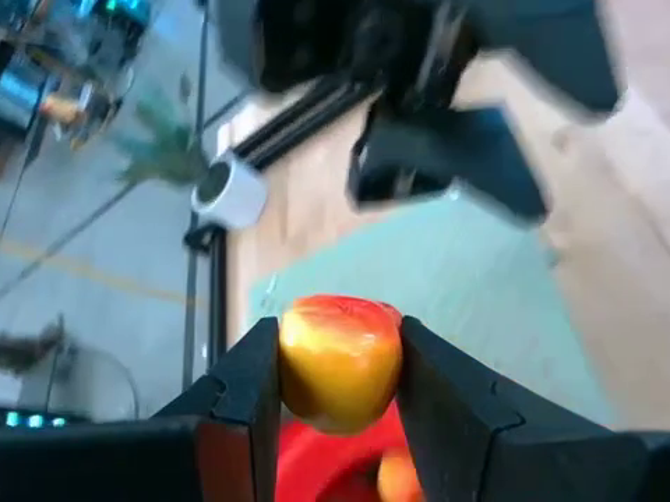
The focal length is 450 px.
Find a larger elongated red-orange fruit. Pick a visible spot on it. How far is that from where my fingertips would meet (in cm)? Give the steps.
Where the fingertips would meet: at (338, 334), depth ≈ 11.0 cm
Larger elongated red-orange fruit: at (341, 342), depth ≈ 8.7 cm
Forward = object depth - fingertip depth = 8.7 - 11.0 = -2.3 cm
Right of the fingertips ≈ -0.2 cm
Down from the fingertips ≈ -0.2 cm
Total distance = √(forward² + right² + down²) = √((-2.3)² + (-0.2)² + (-0.2)²) = 2.3 cm
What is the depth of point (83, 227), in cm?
362.4
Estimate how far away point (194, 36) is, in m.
3.609
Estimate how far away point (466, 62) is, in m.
0.192
